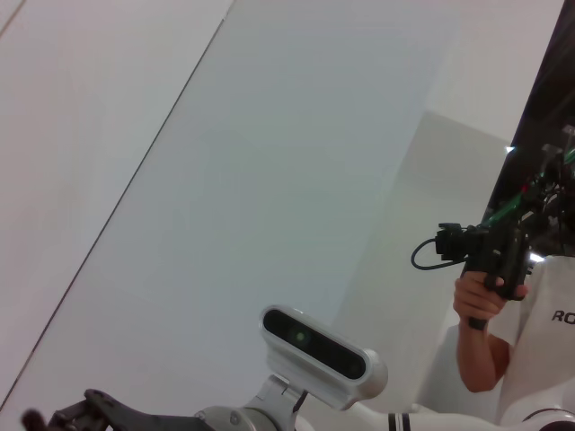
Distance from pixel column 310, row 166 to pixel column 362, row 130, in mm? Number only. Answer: 112
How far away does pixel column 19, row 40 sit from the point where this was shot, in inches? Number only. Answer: 21.1
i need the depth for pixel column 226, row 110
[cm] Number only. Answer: 92.3
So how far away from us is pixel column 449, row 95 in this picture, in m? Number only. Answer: 2.005
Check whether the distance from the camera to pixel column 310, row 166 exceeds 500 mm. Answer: yes
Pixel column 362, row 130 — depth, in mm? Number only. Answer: 931
